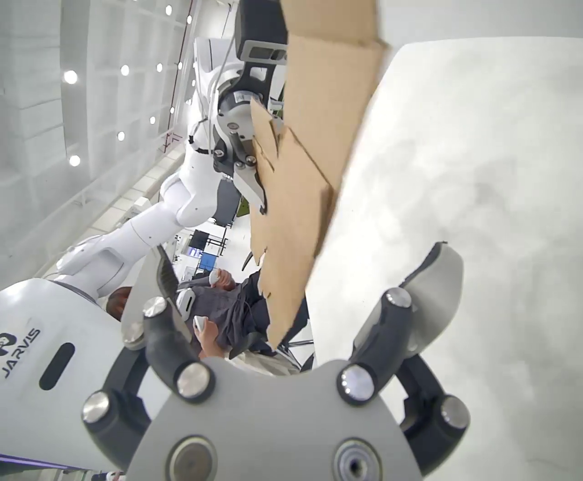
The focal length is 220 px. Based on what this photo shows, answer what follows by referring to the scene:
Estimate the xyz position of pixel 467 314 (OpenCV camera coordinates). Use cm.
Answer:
(19.9, 9.6, 21.7)

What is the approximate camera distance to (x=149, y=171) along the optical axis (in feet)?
20.431

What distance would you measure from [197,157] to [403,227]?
366 mm

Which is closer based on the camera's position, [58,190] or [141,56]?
[58,190]

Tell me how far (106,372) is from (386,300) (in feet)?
1.533

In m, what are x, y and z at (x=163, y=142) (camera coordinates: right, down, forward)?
(-3.761, -2.600, 6.624)

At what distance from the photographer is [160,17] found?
4.838 metres

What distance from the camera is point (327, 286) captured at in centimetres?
49.5

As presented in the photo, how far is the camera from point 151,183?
19.789 ft

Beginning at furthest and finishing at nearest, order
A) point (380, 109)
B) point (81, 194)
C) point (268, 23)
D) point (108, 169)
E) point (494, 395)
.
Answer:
point (108, 169), point (81, 194), point (380, 109), point (494, 395), point (268, 23)

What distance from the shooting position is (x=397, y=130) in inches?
15.96

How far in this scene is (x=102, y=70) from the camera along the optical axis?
404.7 centimetres

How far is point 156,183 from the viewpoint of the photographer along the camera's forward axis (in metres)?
6.078

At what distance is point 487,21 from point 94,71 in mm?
5927

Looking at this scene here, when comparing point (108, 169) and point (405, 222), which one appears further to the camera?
point (108, 169)

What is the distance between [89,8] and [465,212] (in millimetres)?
6027

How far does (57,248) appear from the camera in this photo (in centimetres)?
432.5
